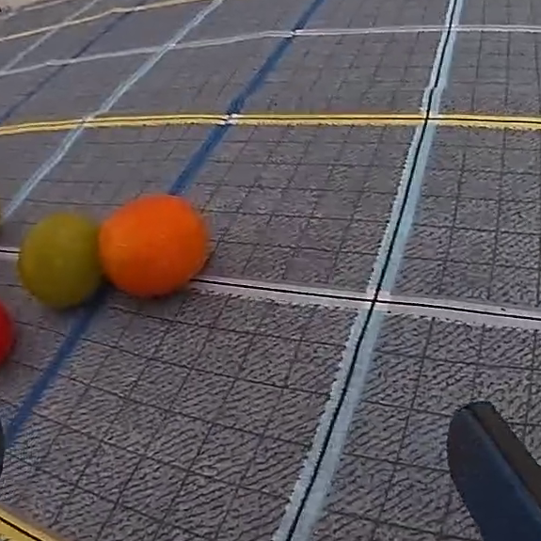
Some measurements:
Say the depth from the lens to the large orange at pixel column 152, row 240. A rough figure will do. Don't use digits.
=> twenty centimetres
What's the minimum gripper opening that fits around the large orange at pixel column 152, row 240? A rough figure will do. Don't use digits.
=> four centimetres
